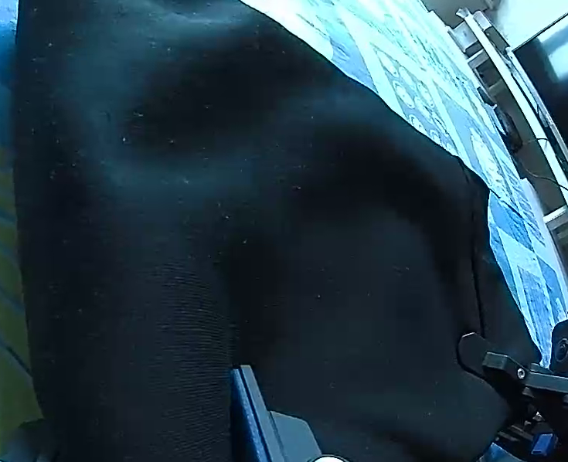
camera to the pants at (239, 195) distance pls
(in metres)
0.146 m
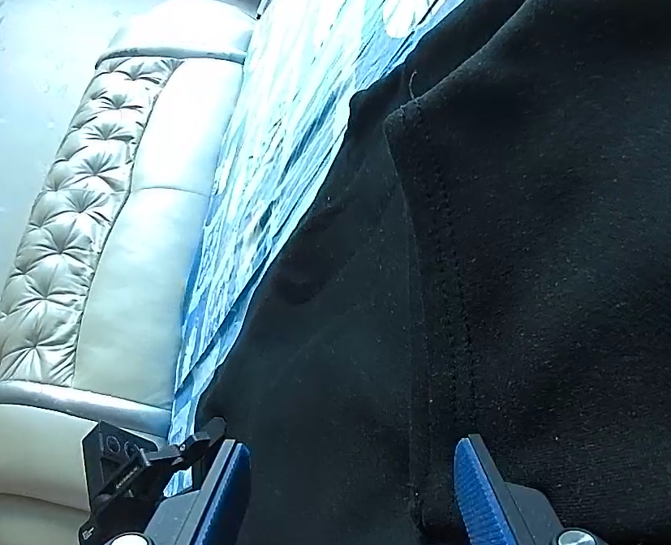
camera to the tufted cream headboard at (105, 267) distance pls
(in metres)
1.187 m
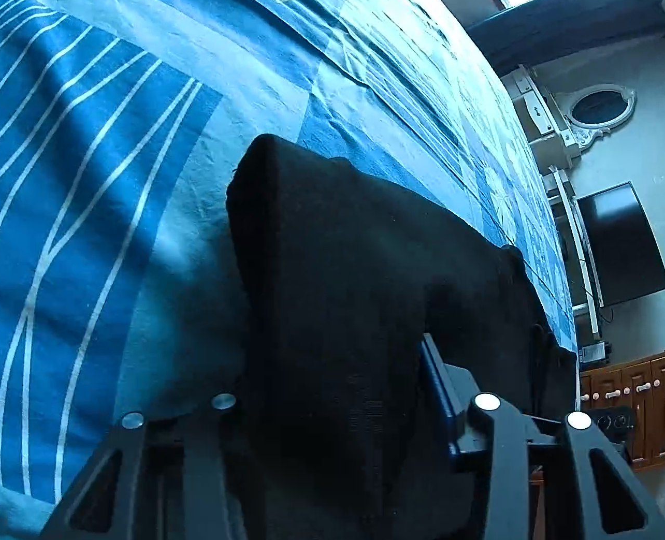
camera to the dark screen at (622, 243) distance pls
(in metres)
1.424 m
